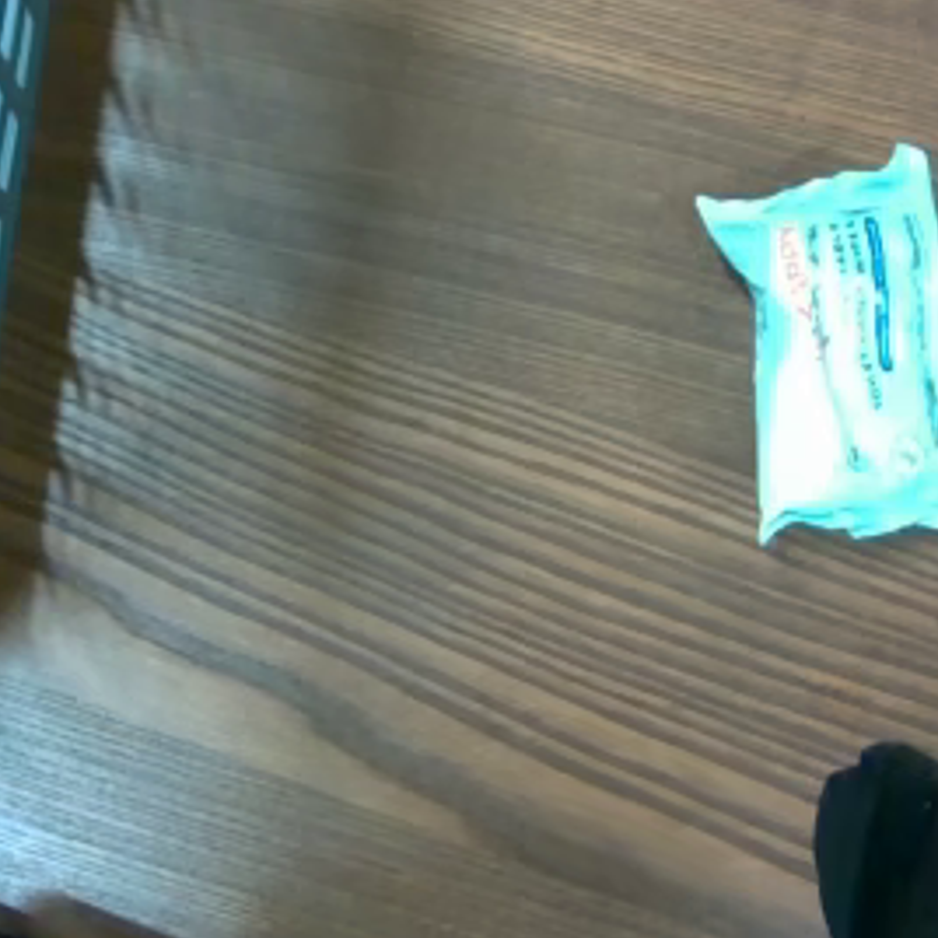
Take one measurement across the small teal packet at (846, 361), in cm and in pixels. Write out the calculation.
Actual size: about 11.2 cm
Opposite edges: (806, 188), (885, 529)
Size in the image = sqrt((885 - 806)^2 + (529 - 188)^2) = 350 px
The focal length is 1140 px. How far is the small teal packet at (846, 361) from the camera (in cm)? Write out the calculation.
Depth = focal length * actual size / size in the image = 1140 * 11.2 / 350 = 36.5 cm
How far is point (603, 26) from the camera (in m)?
0.422
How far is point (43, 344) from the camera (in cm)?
42.8
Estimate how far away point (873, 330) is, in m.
0.360
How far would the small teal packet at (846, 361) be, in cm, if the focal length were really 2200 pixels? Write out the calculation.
Depth = focal length * actual size / size in the image = 2200 * 11.2 / 350 = 70.4 cm
